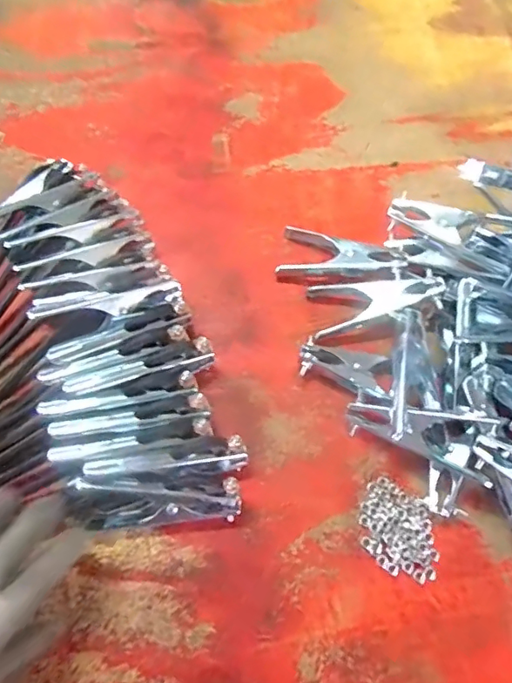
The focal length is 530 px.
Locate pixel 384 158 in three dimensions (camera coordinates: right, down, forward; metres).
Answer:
(0.159, -0.225, 0.650)

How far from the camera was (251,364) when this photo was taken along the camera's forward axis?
0.534m

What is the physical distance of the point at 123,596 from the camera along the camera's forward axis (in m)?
0.447

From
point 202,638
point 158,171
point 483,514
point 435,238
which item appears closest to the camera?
point 202,638

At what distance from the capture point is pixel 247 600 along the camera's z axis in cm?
45.1

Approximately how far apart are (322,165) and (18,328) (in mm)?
395

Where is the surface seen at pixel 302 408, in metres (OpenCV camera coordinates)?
(0.046, 0.065, 0.517)

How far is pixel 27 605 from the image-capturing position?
14.65 inches

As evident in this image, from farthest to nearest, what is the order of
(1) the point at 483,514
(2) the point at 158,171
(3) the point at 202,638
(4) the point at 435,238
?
(2) the point at 158,171
(4) the point at 435,238
(1) the point at 483,514
(3) the point at 202,638

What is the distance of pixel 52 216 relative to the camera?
1.821ft

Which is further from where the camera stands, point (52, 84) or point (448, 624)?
point (52, 84)

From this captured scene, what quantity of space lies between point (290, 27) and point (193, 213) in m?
0.334

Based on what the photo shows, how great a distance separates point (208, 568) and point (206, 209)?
389 mm

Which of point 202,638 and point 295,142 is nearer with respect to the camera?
point 202,638

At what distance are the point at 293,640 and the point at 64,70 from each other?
2.317ft

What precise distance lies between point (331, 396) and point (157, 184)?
1.072ft

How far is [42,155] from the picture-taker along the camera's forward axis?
2.086ft

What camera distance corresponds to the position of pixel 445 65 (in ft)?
2.353

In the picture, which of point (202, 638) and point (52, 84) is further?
point (52, 84)

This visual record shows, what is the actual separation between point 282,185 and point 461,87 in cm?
29.8

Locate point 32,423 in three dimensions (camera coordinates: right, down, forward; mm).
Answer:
(-205, 76, 484)

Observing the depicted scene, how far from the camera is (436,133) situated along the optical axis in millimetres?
670

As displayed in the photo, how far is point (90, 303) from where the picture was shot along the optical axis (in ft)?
1.631
